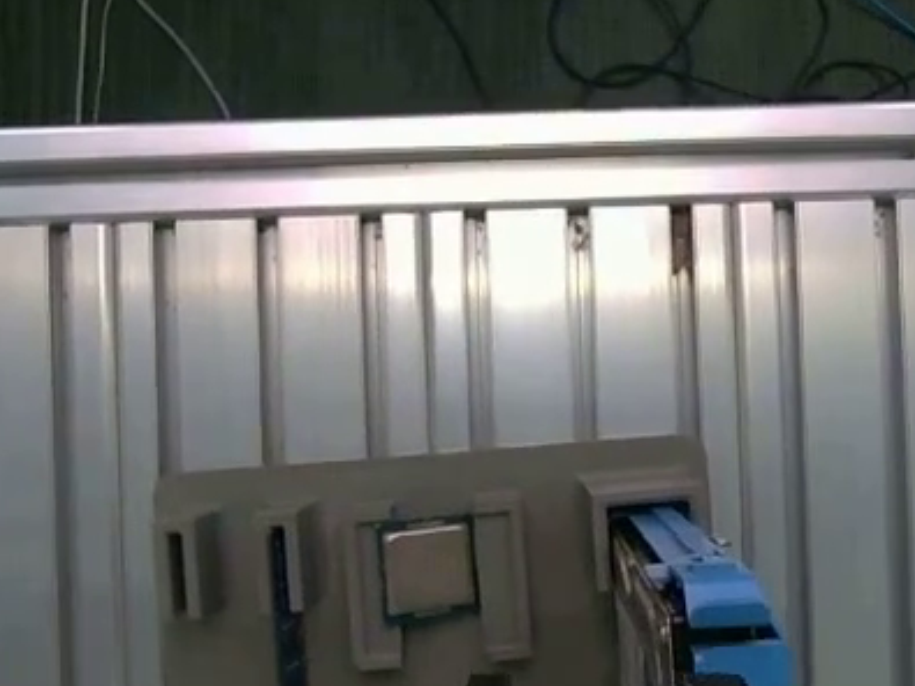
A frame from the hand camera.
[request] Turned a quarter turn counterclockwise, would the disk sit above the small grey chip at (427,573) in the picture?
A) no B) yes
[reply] B
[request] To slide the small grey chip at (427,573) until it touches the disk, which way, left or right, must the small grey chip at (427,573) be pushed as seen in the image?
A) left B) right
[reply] B
